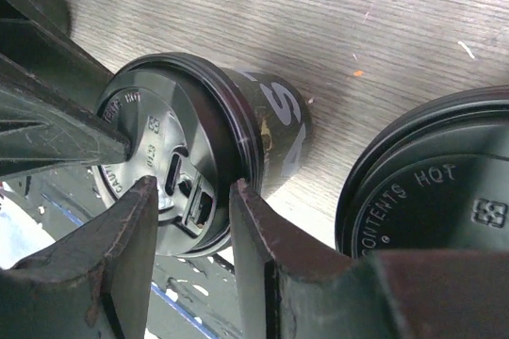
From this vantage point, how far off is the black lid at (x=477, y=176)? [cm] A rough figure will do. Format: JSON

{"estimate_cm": 10}

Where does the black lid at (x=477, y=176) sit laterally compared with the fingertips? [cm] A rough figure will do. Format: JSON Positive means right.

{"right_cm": 7}

